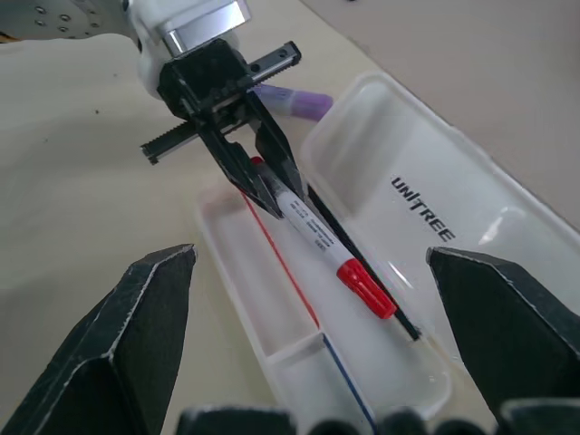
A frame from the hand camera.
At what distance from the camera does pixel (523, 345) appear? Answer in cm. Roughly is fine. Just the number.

7

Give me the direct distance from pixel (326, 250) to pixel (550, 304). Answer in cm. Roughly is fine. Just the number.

13

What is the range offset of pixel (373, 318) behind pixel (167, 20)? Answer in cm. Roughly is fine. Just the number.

5

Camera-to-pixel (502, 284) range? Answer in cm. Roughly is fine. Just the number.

7

